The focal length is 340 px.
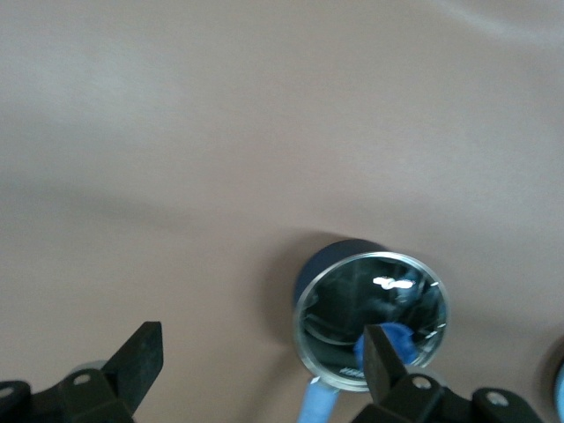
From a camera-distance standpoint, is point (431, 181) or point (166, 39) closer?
point (166, 39)

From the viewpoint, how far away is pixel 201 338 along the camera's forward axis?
1.493ft

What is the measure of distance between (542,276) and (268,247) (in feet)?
1.251

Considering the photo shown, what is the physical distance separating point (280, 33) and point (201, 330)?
1.255ft

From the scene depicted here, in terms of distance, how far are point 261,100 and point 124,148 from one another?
173mm

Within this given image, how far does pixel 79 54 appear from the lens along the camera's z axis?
1.262ft

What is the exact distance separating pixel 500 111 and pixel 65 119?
52.7cm

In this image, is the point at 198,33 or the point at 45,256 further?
the point at 45,256

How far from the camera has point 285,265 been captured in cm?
44.4

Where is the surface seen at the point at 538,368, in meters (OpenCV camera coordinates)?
(0.371, 0.224, 0.495)

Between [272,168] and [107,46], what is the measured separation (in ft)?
0.764

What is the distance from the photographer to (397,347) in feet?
1.087

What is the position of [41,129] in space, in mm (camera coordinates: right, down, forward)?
(-285, -100, 397)

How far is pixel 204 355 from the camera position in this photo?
46.0 cm

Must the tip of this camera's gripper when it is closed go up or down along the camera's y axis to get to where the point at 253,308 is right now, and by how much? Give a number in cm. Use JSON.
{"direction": "down", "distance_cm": 6.2}

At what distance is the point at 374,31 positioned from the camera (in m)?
0.398

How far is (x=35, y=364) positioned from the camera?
1.468ft

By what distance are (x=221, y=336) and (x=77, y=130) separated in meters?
0.312

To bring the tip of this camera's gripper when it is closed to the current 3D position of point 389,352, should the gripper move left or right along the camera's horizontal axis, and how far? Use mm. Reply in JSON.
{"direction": "right", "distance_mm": 49}

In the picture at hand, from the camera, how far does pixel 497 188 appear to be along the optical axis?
0.441m

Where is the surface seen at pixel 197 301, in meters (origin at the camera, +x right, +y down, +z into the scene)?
(-0.113, 0.113, 0.445)

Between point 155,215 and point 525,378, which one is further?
point 525,378

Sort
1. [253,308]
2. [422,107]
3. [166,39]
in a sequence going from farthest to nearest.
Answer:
[253,308] → [422,107] → [166,39]

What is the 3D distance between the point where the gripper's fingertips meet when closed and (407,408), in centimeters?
8.6

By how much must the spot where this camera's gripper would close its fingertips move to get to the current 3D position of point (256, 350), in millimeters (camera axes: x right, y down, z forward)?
(-29, 121, 298)

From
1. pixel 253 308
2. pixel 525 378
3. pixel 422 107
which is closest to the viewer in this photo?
pixel 422 107

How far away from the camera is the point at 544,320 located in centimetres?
48.1
